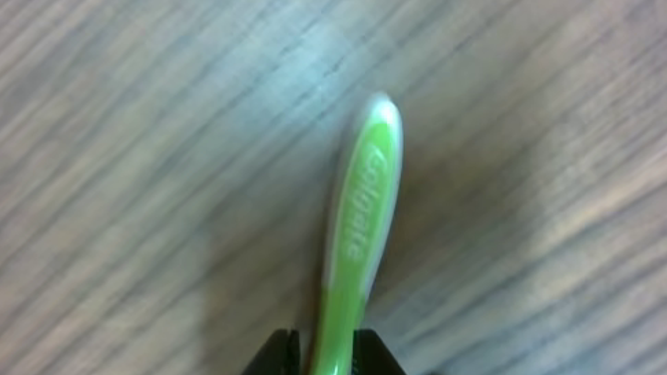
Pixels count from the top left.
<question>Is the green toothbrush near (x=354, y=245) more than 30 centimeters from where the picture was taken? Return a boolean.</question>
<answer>false</answer>
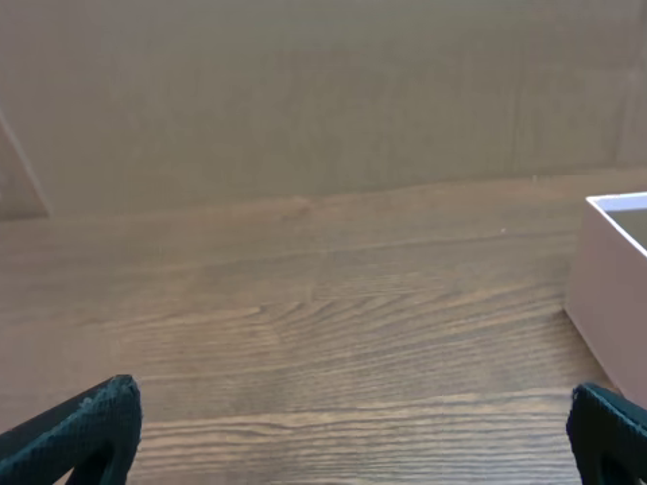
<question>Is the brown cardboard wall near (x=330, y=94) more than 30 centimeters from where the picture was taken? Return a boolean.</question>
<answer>true</answer>
